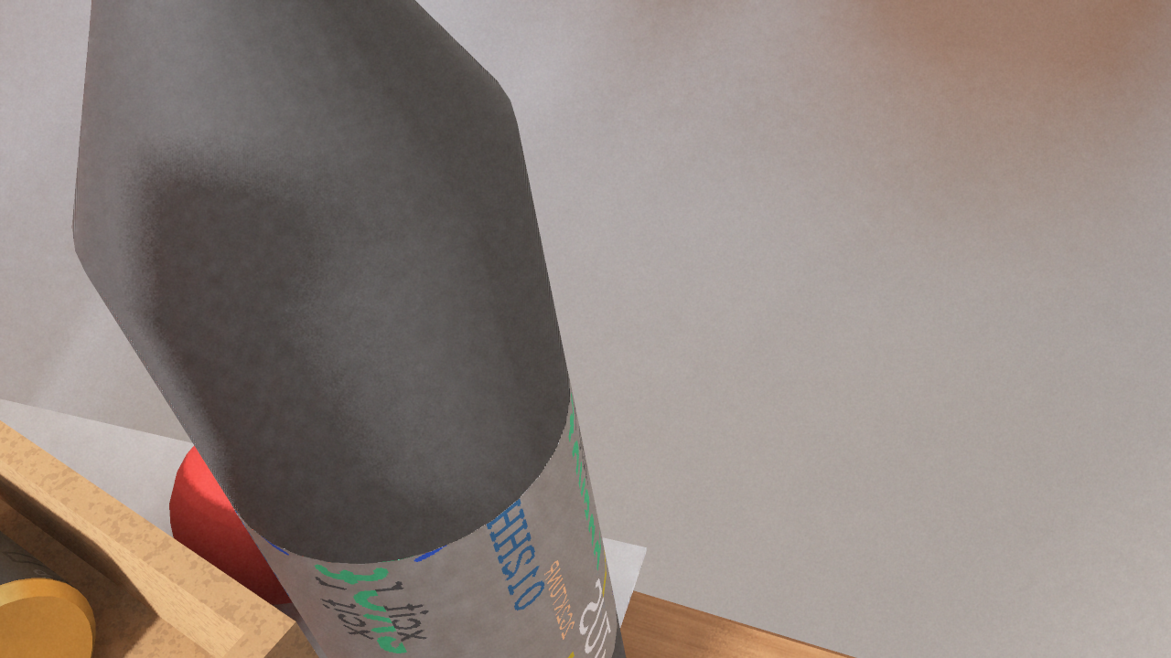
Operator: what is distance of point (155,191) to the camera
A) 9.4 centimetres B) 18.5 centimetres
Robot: B
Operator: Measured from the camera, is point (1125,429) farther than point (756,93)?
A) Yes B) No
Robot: B
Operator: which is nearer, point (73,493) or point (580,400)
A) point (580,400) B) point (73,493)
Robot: B
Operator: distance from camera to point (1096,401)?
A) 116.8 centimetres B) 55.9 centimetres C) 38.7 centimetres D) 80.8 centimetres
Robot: A
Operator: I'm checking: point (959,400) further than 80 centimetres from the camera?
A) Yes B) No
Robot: A
